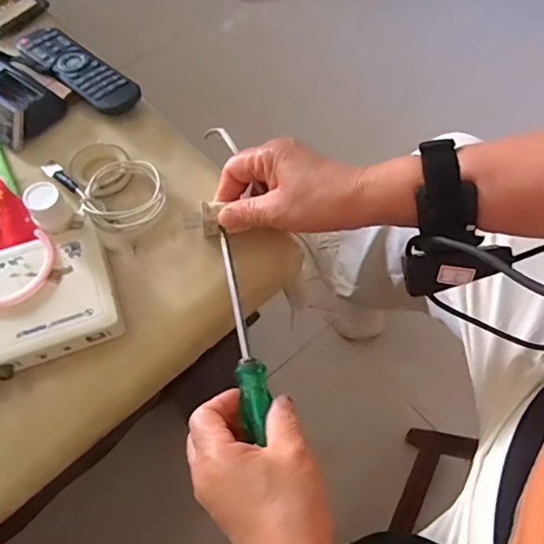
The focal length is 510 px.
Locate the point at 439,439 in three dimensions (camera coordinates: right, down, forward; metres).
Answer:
(0.265, 0.264, 0.795)

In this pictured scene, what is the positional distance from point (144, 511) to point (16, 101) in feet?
1.853

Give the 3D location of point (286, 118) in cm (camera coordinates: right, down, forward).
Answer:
(4.5, -46.0, 151.0)

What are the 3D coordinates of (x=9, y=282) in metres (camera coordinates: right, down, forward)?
(-0.186, 0.008, 0.363)

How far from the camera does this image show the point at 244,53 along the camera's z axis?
145.1 cm

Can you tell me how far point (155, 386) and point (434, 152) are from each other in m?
0.262

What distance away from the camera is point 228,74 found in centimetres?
143.2

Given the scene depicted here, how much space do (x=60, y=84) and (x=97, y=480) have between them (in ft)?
1.659

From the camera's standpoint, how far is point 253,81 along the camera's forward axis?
4.806 ft

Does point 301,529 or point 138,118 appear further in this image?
point 138,118

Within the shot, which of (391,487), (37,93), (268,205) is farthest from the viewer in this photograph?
(391,487)

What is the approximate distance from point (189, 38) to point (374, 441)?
3.703 ft

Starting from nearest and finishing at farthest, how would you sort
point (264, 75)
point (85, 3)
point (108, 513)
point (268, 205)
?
point (268, 205) < point (108, 513) < point (85, 3) < point (264, 75)

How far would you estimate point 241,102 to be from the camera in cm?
144.2

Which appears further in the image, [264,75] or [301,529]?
[264,75]

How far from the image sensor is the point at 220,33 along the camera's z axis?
140.3 centimetres

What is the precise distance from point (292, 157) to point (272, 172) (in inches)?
0.73

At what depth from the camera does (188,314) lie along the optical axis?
0.395 m

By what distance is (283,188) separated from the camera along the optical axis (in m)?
0.351

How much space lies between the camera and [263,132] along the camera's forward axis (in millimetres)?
1464

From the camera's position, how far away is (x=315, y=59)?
1.538 meters

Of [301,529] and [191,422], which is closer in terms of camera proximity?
[301,529]

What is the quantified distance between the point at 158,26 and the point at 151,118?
100.5 cm
